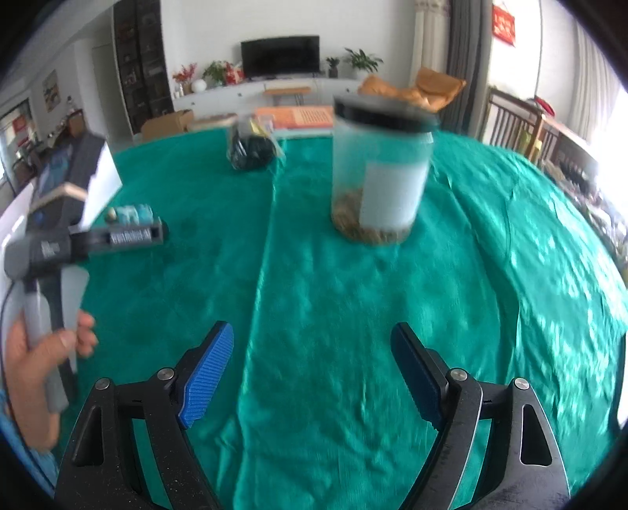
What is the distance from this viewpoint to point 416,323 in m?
0.162

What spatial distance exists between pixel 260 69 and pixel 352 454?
10.620 feet

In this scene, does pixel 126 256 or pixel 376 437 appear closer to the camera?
pixel 376 437

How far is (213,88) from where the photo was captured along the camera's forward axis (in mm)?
2230

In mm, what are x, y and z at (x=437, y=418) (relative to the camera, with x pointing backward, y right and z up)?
(-58, 40, -50)

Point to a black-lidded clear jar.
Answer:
[378,176]

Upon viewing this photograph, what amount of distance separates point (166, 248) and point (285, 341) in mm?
160

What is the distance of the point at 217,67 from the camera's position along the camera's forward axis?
82.89 inches

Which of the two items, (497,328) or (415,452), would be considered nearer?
(415,452)

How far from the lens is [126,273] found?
197 millimetres

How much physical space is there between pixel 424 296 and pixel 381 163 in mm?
110

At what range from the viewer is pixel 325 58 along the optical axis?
211.9 cm

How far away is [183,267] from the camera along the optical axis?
20.1 cm

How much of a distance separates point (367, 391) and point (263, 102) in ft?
9.905

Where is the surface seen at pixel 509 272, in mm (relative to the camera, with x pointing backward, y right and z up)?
(-187, 201, -13)

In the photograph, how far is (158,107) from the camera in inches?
90.68

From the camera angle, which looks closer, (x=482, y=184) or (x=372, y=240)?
(x=372, y=240)

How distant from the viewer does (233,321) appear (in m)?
0.167
